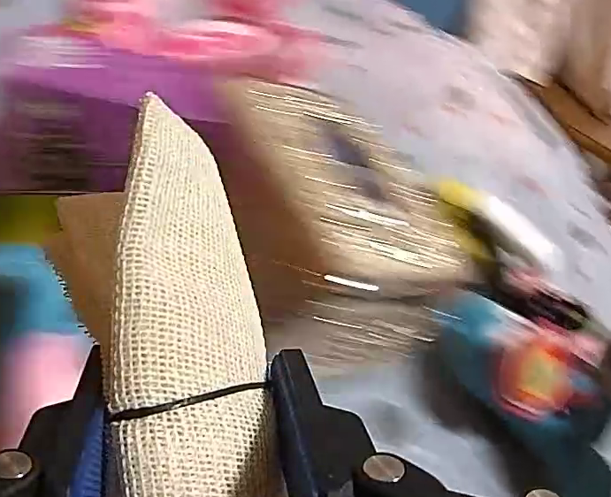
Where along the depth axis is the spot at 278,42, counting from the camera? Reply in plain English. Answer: Looks like 0.355 m.
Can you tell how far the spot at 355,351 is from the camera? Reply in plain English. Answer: 0.310 m.
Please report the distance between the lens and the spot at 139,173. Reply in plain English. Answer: Looks like 0.128 m.
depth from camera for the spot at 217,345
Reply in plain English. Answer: It's 0.111 m away.
